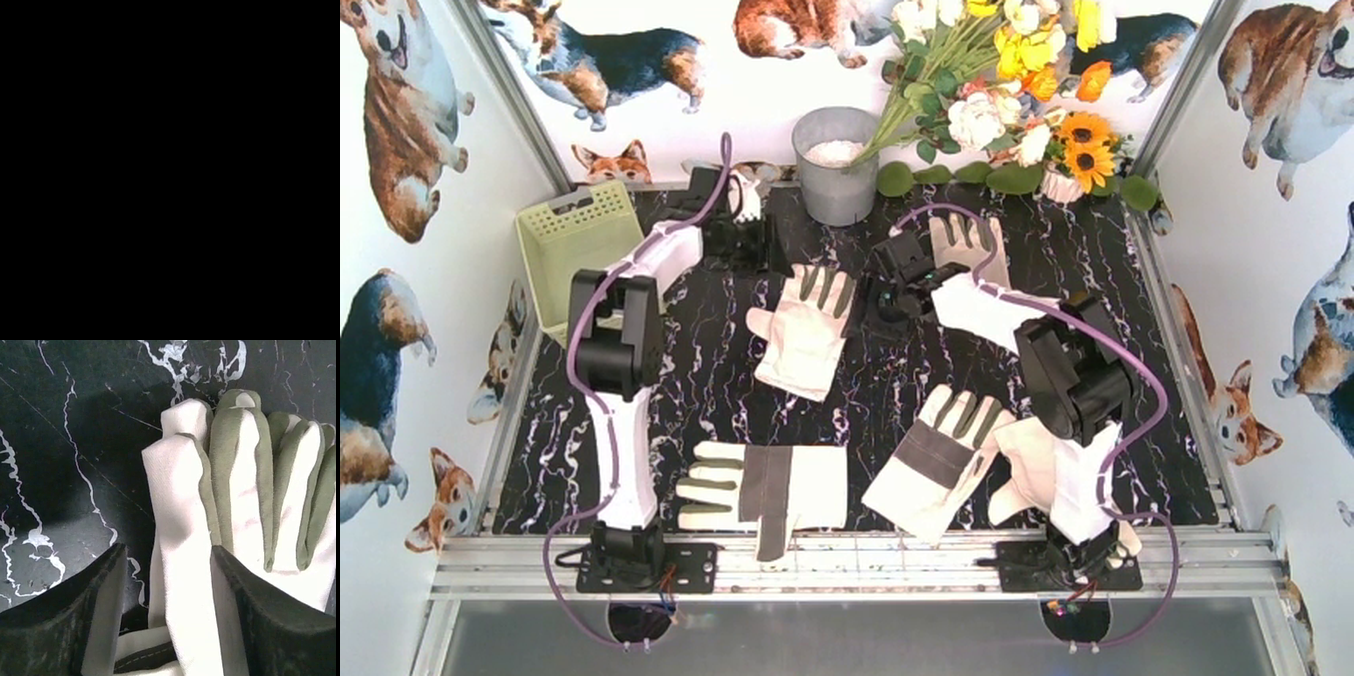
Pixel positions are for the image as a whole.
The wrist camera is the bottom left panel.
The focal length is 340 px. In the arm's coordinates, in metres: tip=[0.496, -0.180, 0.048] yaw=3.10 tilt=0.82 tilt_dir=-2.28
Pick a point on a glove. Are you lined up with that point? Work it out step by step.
Glove: at (264, 489)
Spot straight below the gripper: (162, 549)
Error right in the picture ≈ 0.065 m
Error up in the picture ≈ 0.020 m
Picture right, in the arm's axes = (cos(yaw), sin(yaw)) = (cos(3.10), sin(3.10)) = (-0.999, 0.042)
Picture up, in the arm's axes = (-sin(yaw), cos(yaw)) = (-0.042, -0.999)
Move = error right * picture right + error up * picture up = 0.065 * (-0.999, 0.042) + 0.020 * (-0.042, -0.999) = (-0.066, -0.017) m
Target = tip + move = (0.496, -0.180) + (-0.066, -0.017) = (0.430, -0.197) m
Length of the move = sqrt((-0.066)^2 + (-0.017)^2) = 0.068 m
Lined up (within 0.02 m)? 0.068 >= 0.02, so no
